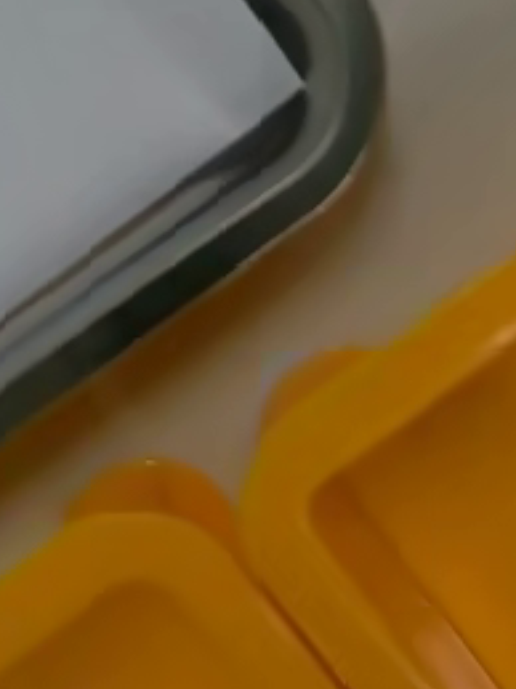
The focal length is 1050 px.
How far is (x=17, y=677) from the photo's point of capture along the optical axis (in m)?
0.289

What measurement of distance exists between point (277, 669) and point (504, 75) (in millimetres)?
157

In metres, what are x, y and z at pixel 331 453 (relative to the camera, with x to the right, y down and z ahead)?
(0.015, 0.022, 0.216)

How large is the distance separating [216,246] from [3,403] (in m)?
0.061

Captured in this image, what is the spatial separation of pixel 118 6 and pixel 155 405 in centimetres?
10.1

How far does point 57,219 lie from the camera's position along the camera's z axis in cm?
27.0

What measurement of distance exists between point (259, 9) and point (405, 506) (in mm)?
135

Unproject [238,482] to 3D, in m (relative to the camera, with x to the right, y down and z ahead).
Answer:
(-0.005, 0.037, 0.283)

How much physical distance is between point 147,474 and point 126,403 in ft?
0.064

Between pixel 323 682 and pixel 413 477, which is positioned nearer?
pixel 323 682

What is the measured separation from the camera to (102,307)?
0.250m

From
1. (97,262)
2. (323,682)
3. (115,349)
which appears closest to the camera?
(323,682)

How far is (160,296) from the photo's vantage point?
246mm

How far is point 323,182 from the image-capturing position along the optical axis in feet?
0.794

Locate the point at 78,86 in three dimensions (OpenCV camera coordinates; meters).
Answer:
(-0.044, -0.064, 0.265)

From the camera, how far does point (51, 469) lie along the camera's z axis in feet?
0.923

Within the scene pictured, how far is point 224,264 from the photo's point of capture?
245 millimetres

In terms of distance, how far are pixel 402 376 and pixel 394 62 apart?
0.095 m

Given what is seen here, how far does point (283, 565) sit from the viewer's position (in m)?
0.219

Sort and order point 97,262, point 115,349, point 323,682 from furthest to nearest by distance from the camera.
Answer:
1. point 97,262
2. point 115,349
3. point 323,682

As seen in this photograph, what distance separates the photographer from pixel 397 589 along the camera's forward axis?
0.891 feet

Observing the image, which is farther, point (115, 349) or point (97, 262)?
point (97, 262)
